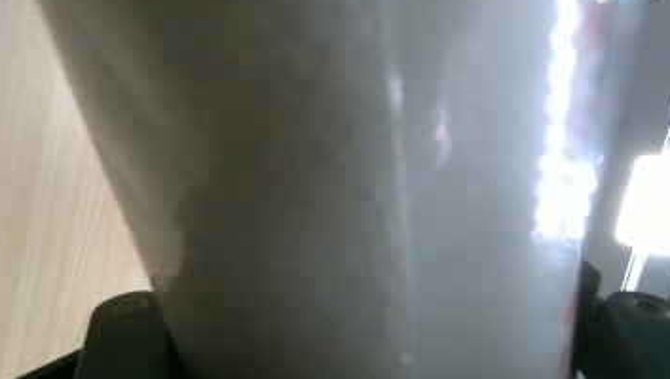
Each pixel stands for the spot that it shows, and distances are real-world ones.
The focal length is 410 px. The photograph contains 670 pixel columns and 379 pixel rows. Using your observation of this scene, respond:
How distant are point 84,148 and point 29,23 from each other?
56mm

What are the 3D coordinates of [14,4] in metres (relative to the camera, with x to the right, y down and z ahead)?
(-0.118, -0.068, 0.149)

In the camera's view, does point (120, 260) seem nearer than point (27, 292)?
No

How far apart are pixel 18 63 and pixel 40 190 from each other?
53mm

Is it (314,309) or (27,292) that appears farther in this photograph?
(27,292)

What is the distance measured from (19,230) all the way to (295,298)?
0.173 meters

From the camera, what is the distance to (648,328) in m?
0.067

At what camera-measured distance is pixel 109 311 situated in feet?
0.234

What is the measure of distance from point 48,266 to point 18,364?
45 mm

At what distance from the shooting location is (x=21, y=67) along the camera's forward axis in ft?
0.512

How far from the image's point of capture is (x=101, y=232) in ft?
0.688

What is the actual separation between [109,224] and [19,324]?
60mm

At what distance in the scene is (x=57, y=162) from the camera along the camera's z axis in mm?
178

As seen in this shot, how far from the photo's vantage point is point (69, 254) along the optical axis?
0.193 m

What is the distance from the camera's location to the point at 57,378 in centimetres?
6.9

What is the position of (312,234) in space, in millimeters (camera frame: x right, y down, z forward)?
(-3, 5, 49)

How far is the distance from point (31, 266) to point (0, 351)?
1.47 inches

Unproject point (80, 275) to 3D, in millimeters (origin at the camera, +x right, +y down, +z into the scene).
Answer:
(-128, 44, 202)

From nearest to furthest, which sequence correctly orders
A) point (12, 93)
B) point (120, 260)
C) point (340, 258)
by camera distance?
point (340, 258), point (12, 93), point (120, 260)

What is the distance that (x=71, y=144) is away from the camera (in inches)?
7.20

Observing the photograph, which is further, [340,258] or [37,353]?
[37,353]

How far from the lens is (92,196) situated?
7.84 inches

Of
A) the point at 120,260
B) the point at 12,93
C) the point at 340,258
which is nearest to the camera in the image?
the point at 340,258
